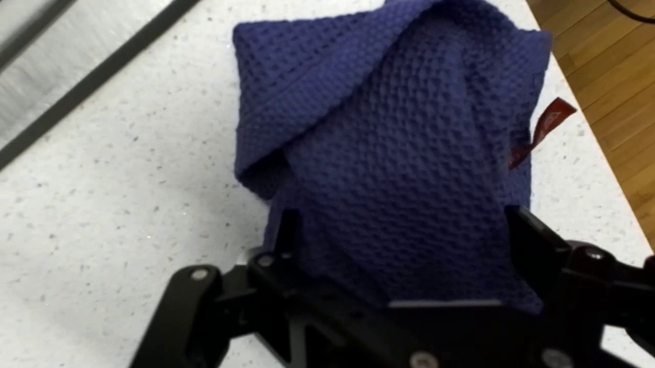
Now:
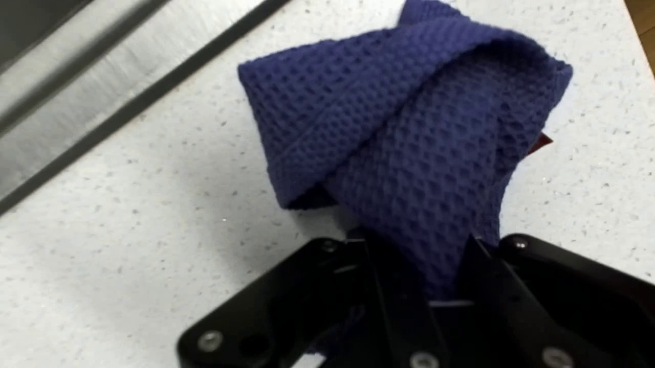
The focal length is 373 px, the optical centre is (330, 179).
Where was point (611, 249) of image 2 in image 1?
hidden
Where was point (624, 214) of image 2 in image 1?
[545, 198]
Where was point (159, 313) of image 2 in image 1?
[92, 338]
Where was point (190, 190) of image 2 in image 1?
[108, 210]
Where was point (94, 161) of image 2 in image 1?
[0, 188]
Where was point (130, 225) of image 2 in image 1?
[48, 250]
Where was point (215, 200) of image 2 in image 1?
[136, 217]
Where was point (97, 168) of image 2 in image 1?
[4, 195]
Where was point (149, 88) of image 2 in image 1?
[48, 108]
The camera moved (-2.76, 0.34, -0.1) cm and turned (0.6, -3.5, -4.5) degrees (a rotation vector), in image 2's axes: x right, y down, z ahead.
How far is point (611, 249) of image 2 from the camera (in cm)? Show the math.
Same point in image 1: hidden, so can't triangulate
Estimated depth: about 20.6 cm
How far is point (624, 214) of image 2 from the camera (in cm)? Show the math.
Same point in image 1: (545, 198)
Lens distortion: small
Corrected for the turn = (545, 198) rotated by (-0.6, 3.5, 4.5) degrees = (574, 221)
Disparity in x = 574 - 624 = -50 px
Pixels from centre = 574 - 330 = 244 px
Depth = (focal length * move right - pixels from centre * move ahead) / disparity = (373 * (-2.76) - 244 * (-0.1)) / (-50) = (-1029.48 - (-24.4)) / (-50) = -1005.08 / (-50) = 20.1 cm
